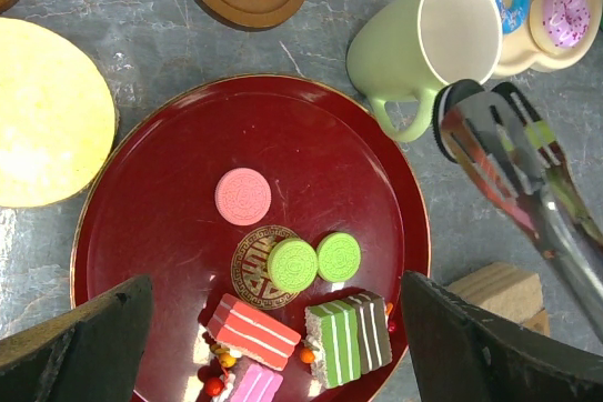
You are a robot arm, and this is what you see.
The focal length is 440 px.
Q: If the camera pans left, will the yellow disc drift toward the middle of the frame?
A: yes
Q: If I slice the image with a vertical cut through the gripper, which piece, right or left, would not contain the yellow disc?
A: right
